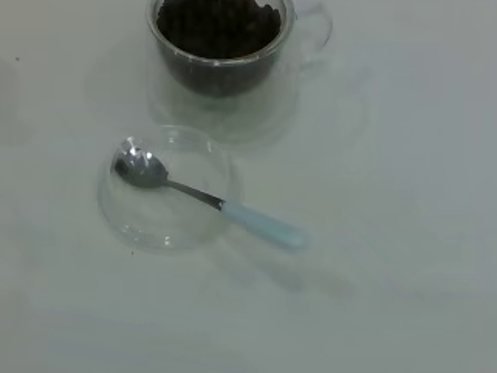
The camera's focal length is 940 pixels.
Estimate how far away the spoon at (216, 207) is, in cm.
58.5
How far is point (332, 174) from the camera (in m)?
0.577
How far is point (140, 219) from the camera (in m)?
0.555
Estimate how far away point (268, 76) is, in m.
0.597
